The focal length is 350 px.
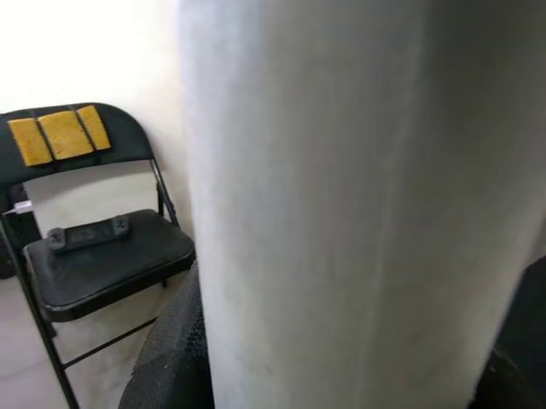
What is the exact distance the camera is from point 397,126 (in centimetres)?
4.7

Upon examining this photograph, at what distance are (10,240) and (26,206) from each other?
0.305 feet

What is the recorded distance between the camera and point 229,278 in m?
0.06

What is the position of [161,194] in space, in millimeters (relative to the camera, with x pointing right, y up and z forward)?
(-338, 17, 1040)

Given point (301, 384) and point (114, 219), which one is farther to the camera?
point (114, 219)

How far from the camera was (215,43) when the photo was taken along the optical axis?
0.167 ft

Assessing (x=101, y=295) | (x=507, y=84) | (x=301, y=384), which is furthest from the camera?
(x=101, y=295)

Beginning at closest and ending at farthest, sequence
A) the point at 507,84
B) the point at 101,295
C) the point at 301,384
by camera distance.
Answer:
the point at 507,84, the point at 301,384, the point at 101,295

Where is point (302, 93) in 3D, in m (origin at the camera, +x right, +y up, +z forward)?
(0.004, 0.016, 0.050)

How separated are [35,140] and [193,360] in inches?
37.98

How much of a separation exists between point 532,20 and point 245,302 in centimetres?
5.9

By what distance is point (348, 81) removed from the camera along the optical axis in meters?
0.05

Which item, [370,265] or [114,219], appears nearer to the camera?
[370,265]

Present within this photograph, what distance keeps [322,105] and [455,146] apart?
0.062ft

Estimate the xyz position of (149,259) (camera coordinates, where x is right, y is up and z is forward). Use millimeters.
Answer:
(-309, -148, 859)

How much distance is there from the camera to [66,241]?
863 mm

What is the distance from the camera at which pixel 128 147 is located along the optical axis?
95.8 cm

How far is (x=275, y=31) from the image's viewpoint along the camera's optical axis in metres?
0.05

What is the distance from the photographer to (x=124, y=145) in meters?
0.95

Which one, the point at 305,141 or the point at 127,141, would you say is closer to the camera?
the point at 305,141

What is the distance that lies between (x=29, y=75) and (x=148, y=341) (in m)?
1.01

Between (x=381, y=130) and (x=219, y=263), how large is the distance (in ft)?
0.12

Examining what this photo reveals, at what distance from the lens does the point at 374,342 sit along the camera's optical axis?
0.06 meters
